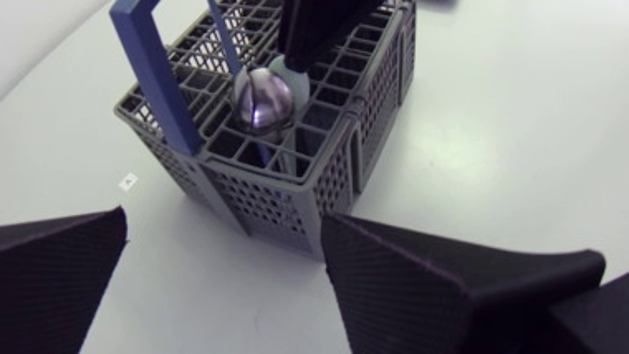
How far into the scene is the point at <139, 310>, counting from the camera? Report lengths in cm. Its depth is about 26.7 cm.
Please estimate how far the point at <260, 253> lies from the point at <0, 57>. Report lengths in cm. Approximately 54.8 cm.
how far apart the point at <83, 153> and the point at <412, 35>
Report lengths in cm. About 36.7 cm.
Can you see whether the point at <83, 153> or the point at <533, 167> is farther from the camera? The point at <83, 153> is the farther one.
Estimate depth: the point at <260, 253>. Report lengths in cm. The point at <260, 253> sits about 28.6 cm away.
Find the distance between the point at <0, 57> and the camera. Report lengths in cm. 43.2 cm from the camera.
Please tell me the depth of the point at <273, 305> as seen from the camera. Report lengths in cm. Somewhere near 26.3 cm.
How far does the point at <273, 305> sit from the point at <533, 167>? Report lengths in cm. Somewhere around 24.1 cm.
